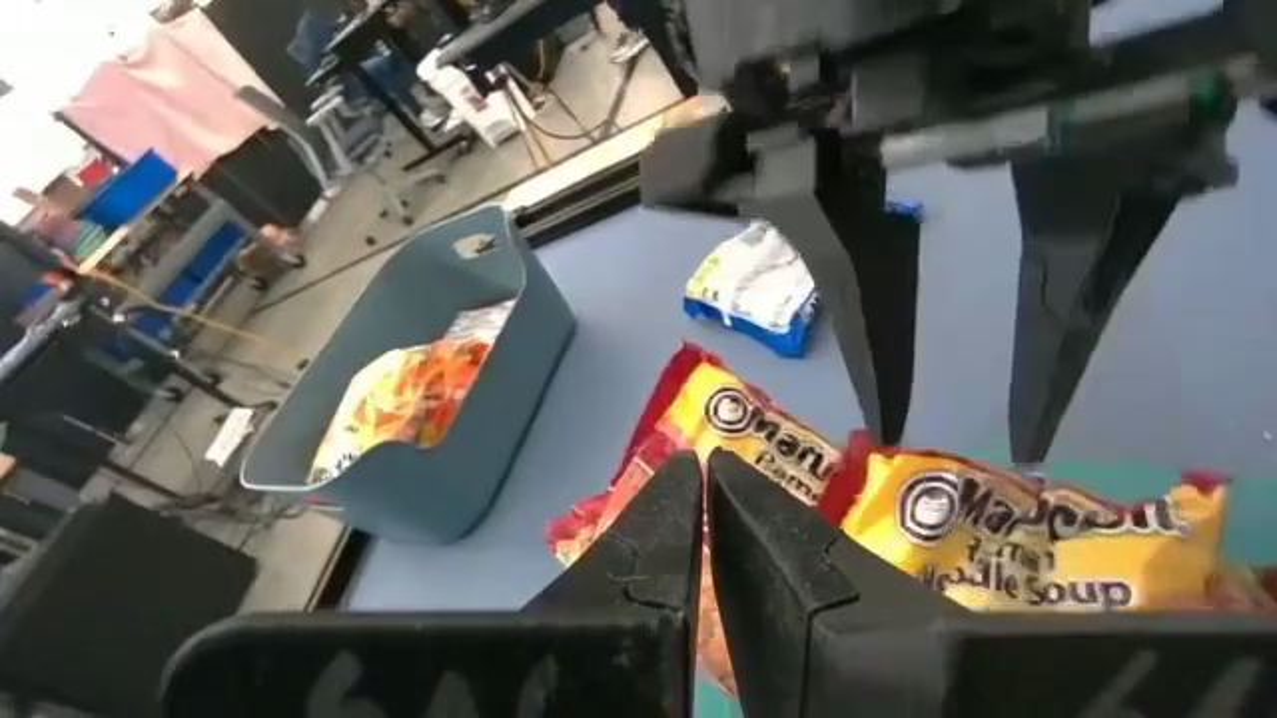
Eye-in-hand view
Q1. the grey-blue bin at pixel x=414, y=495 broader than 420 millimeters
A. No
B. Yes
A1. A. No

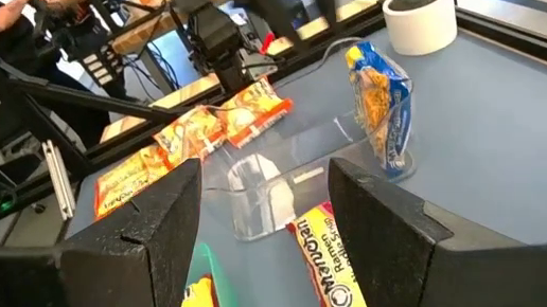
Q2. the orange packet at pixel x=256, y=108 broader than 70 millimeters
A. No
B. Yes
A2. B. Yes

